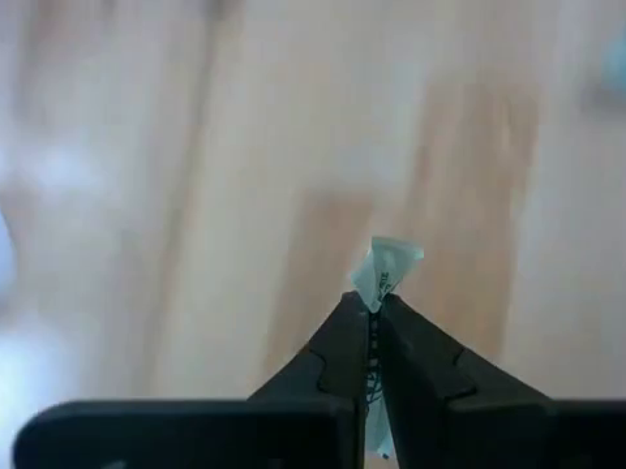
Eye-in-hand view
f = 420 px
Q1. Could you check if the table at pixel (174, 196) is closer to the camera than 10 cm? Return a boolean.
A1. False

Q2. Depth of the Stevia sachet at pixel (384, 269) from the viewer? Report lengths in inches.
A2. It's roughly 4.0 in from the lens.

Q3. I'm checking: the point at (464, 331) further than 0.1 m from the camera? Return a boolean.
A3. True

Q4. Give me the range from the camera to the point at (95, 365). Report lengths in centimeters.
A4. It's roughly 20.3 cm from the lens.

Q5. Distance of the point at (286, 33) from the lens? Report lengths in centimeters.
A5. That's 19.3 cm.

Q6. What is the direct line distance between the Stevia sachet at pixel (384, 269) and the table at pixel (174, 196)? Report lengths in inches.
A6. Approximately 5.2 in.

